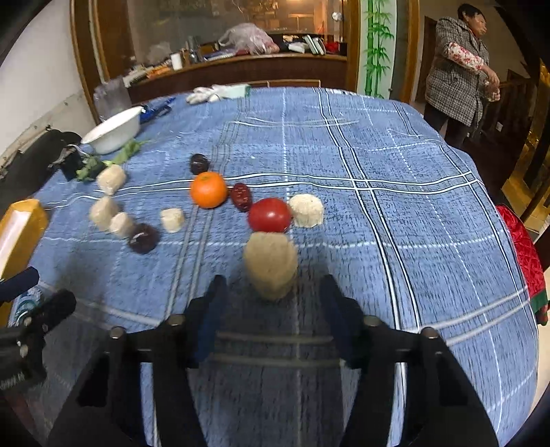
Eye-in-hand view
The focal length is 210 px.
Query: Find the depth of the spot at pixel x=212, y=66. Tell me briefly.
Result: Depth: 60.0 centimetres.
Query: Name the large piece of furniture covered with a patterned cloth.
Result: A table.
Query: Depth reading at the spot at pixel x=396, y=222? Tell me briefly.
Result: Around 15.8 centimetres.
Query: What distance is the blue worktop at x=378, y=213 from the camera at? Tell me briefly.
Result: About 16.7 centimetres.
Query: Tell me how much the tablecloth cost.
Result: Can't tell from the photo.
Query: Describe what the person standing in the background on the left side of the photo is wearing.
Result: The person standing in the background is on the right, not the left, and is wearing a dark patterned top and dark trousers.
